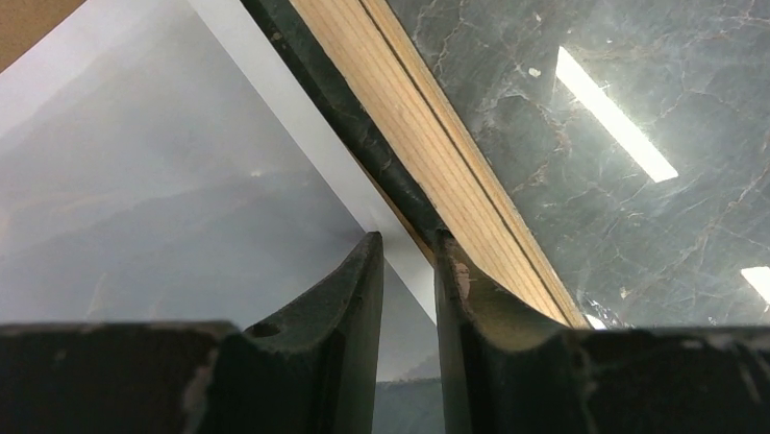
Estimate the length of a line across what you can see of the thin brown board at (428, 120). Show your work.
Real span ~ 2.2 cm
Opposite edges: (392, 146), (450, 105)
Span in the image = sqrt((450 - 392)**2 + (146 - 105)**2) = 71 px
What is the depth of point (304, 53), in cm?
13.3
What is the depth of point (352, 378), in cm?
7.8
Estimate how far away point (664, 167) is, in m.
0.148
